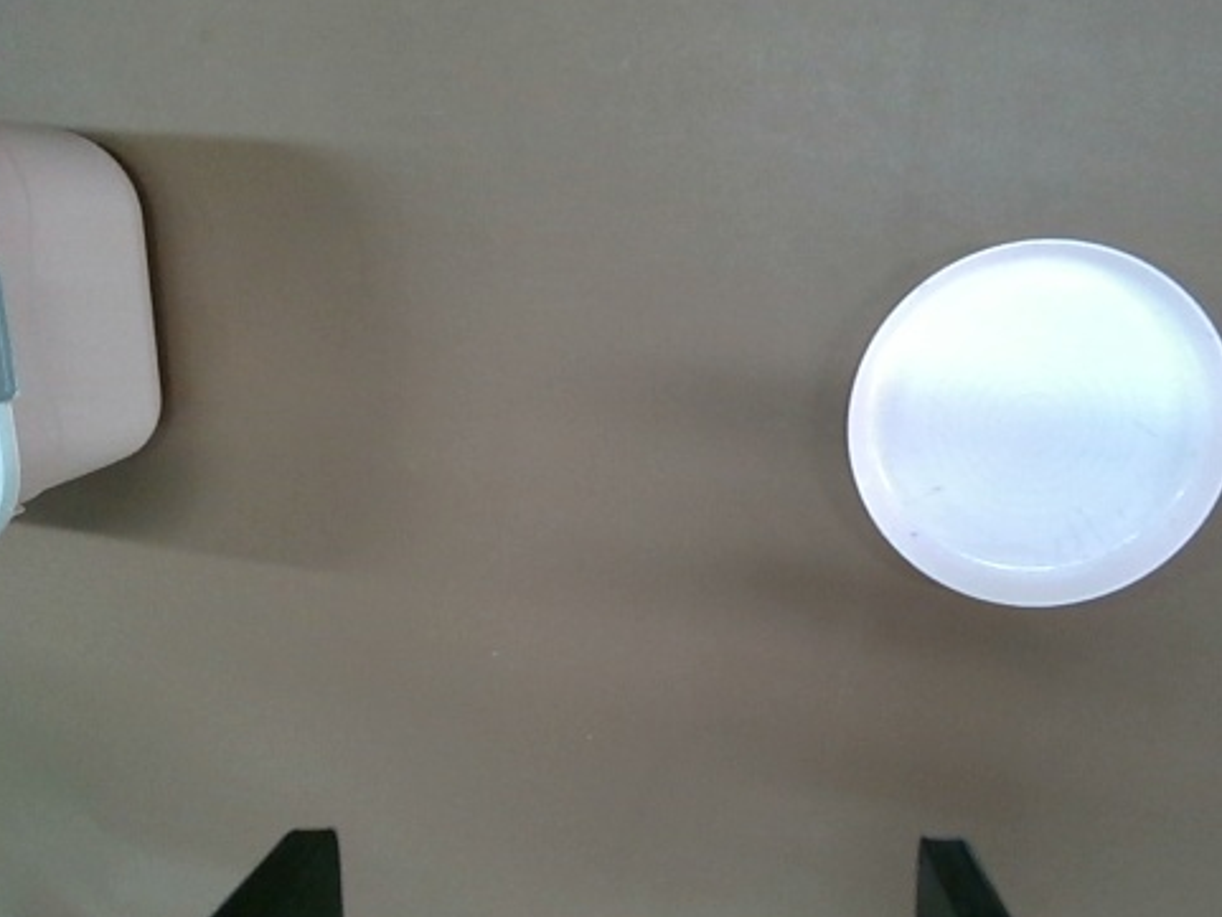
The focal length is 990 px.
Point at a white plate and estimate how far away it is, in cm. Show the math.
Pixel: (1042, 410)
Edges: (869, 509), (1216, 336)
Apparent size = √((1216 - 869)² + (509 - 336)²) = 388 px
Real size ≈ 18.5 cm
Distance from the camera = focal length × real size / apparent size = 990 × 18.5 / 388 = 47.2 cm
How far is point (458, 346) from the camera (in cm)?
56.5
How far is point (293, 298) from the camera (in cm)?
58.2
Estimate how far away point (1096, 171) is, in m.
0.464
